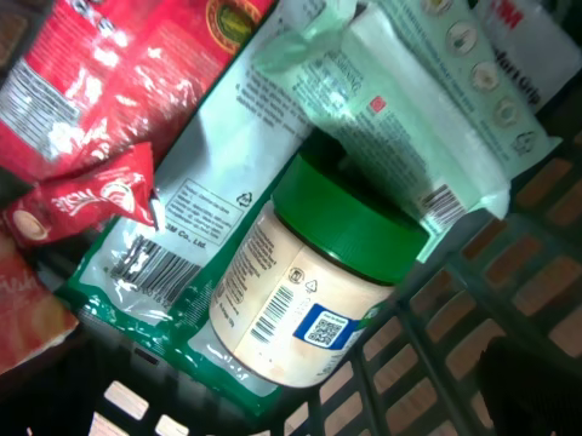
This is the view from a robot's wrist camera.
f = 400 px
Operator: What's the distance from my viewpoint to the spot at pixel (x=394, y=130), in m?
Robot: 0.162
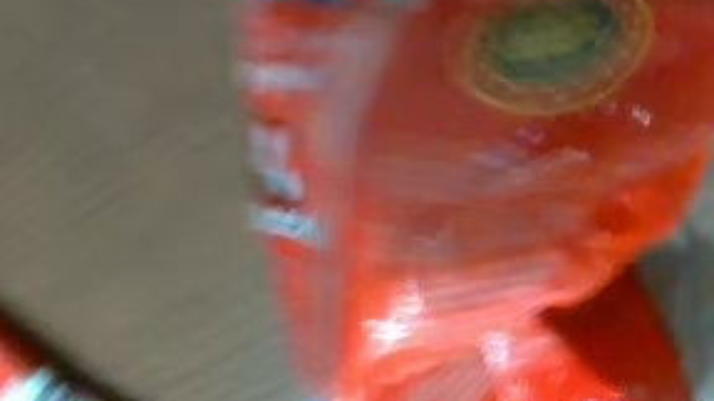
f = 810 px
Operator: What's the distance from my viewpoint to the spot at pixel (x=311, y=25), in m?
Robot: 0.150
